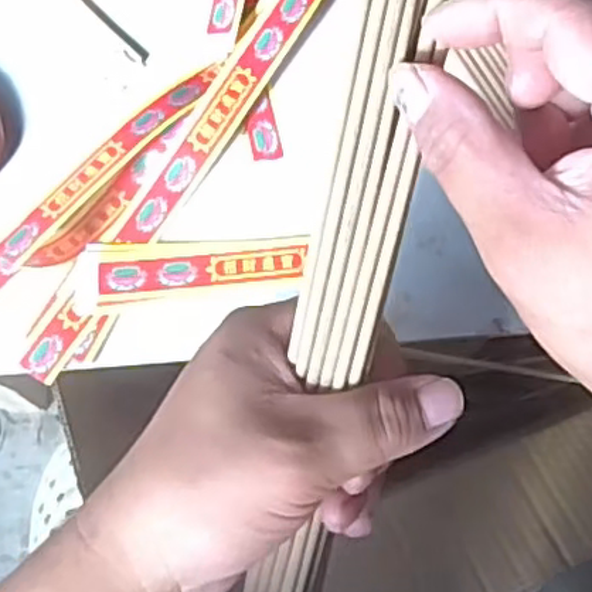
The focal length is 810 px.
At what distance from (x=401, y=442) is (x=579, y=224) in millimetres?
113

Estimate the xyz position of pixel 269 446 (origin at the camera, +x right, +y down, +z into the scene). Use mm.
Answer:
(-8, 48, 280)

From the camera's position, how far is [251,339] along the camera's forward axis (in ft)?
0.99

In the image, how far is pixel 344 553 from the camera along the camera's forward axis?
579 millimetres

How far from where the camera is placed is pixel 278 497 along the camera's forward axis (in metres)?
0.28

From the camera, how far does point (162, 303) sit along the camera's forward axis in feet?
1.45

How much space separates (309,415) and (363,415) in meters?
0.02

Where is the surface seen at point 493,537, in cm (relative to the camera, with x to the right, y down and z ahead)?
(13.0, 15.4, 56.8)

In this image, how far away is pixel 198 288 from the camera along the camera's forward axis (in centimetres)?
44.3

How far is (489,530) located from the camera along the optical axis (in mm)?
570

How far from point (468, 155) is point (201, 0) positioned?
304 millimetres

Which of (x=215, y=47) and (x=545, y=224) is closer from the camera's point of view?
(x=545, y=224)

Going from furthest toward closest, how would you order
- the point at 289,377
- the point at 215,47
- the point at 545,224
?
1. the point at 215,47
2. the point at 289,377
3. the point at 545,224

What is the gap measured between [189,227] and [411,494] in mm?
261

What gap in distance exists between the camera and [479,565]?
0.56m

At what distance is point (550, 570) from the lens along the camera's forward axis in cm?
55.4

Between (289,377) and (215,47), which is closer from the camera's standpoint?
(289,377)

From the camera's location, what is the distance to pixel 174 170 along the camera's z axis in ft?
1.48

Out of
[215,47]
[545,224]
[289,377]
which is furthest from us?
[215,47]

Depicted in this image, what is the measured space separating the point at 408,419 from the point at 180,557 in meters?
0.09

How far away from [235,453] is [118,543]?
0.05 metres

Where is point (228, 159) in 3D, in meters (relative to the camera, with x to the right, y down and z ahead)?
(-0.038, -0.078, 0.457)
